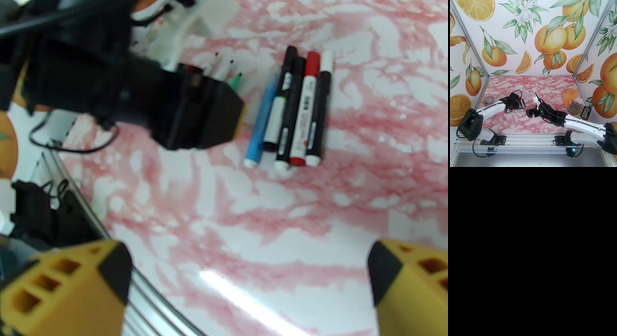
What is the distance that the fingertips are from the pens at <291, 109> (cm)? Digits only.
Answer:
23.4
